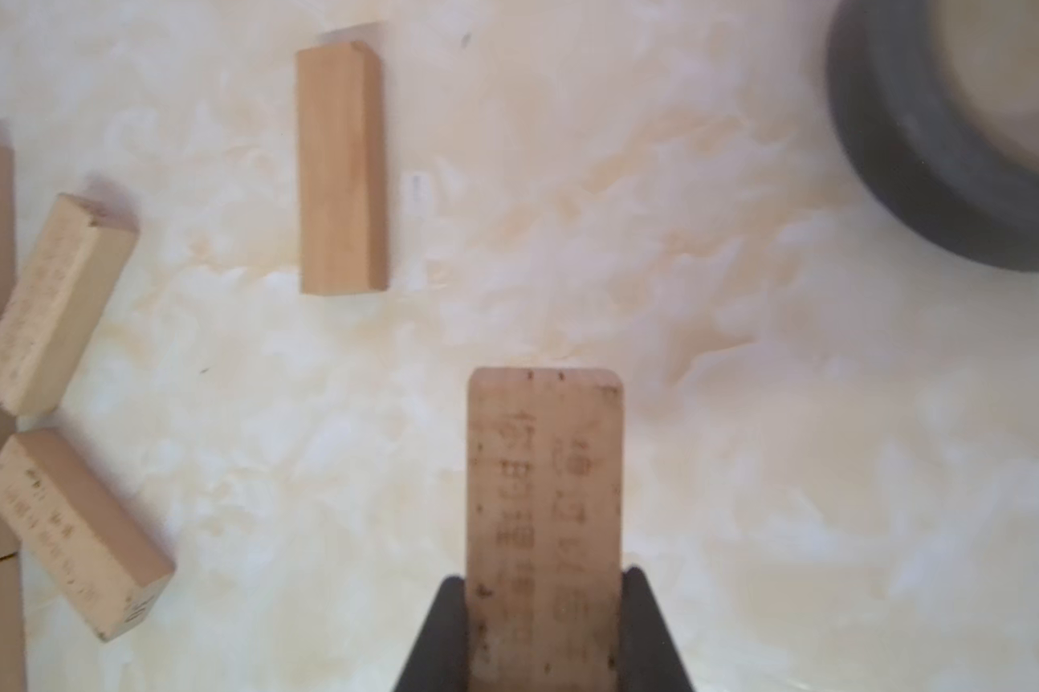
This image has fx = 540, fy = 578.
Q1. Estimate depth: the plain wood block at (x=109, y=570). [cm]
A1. 18

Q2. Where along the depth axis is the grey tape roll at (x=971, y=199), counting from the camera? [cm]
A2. 12

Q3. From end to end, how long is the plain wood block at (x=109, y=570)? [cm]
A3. 8

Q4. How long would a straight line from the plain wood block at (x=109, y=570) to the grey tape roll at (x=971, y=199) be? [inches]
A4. 11

